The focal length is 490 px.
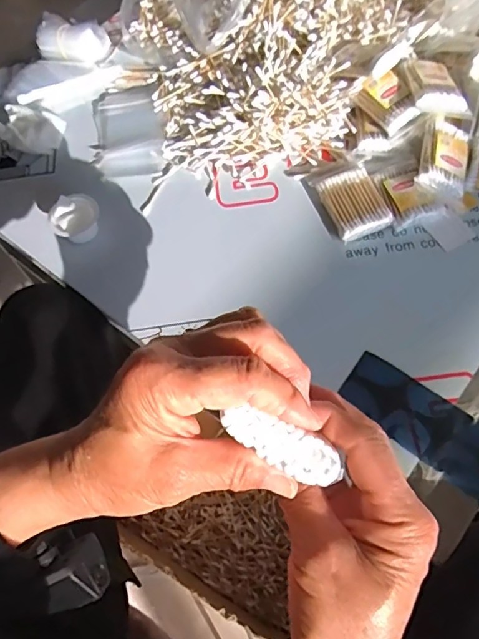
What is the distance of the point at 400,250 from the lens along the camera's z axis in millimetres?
510

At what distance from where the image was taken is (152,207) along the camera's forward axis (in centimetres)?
55.5

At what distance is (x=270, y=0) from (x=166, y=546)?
78.6cm

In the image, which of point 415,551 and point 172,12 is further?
point 172,12

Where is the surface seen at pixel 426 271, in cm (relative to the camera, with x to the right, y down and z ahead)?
(19.2, -5.0, 50.2)

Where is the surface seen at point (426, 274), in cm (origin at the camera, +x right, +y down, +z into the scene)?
(19.2, -4.6, 50.1)

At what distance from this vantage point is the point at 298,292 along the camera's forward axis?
1.672 ft

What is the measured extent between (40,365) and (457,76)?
54.4cm

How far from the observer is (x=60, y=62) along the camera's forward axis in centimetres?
64.3

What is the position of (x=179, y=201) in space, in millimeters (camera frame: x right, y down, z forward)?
(-67, -133, 552)

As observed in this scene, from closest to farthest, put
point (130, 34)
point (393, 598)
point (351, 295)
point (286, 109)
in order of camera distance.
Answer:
point (393, 598), point (351, 295), point (286, 109), point (130, 34)

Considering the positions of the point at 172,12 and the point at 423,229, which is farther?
the point at 172,12

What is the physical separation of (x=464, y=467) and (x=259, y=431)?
0.28 metres

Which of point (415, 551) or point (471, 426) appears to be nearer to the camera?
point (415, 551)

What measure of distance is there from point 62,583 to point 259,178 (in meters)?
0.44

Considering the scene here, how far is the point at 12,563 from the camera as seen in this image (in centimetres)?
24.4

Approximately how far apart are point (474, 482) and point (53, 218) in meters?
0.48

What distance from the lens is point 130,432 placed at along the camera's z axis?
0.20 m

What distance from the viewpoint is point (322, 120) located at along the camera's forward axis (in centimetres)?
55.9

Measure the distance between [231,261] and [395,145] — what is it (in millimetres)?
224

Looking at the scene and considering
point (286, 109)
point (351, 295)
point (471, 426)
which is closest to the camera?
point (471, 426)

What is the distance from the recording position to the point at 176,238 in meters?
0.53

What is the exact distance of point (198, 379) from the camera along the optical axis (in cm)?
20.0
